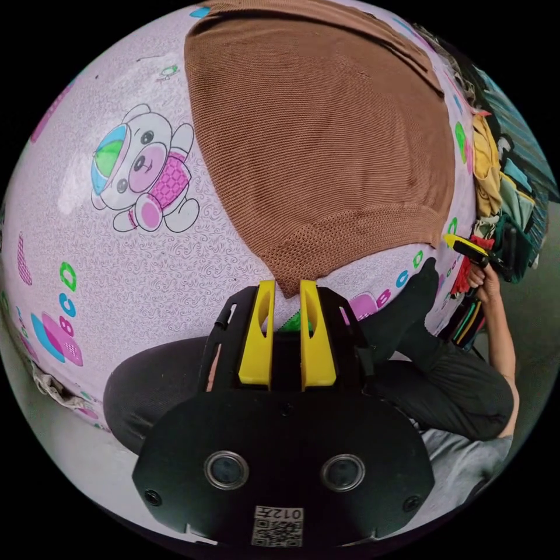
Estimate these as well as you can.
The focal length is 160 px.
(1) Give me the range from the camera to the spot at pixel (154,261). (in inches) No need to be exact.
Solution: 6 inches.
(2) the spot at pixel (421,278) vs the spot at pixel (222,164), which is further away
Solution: The spot at pixel (421,278).
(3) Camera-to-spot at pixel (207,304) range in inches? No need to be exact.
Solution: 8 inches.
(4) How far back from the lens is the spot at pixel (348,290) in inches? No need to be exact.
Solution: 10 inches.
